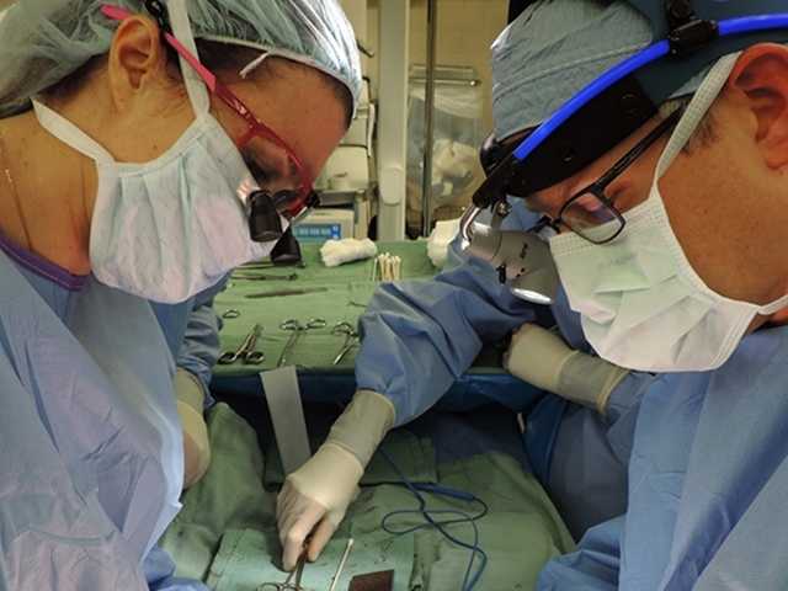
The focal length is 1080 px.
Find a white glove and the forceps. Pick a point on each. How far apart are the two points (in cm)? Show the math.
White glove: pixel (330, 478), depth ≈ 134.5 cm
Forceps: pixel (297, 334), depth ≈ 163.5 cm
Offset across the image ≈ 18.2 cm
Depth offset = 163.5 - 134.5 = 29.0 cm
Total distance = sqrt(offset across the image^2 + depth offset^2) = sqrt(18.2^2 + 29.0^2) = 34.2 cm
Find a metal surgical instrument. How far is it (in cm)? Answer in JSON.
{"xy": [287, 292], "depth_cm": 185.9}
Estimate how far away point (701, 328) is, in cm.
105.2
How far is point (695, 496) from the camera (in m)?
1.072
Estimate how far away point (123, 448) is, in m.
1.126
